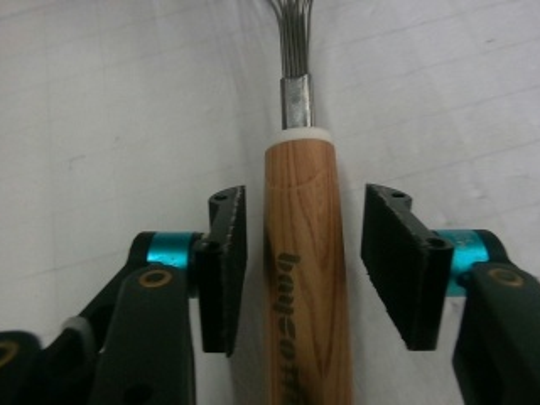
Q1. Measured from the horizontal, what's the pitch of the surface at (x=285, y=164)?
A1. 22°.

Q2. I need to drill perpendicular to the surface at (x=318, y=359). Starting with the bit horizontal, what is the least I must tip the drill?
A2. 80°.

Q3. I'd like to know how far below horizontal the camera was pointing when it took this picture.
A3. 69°.

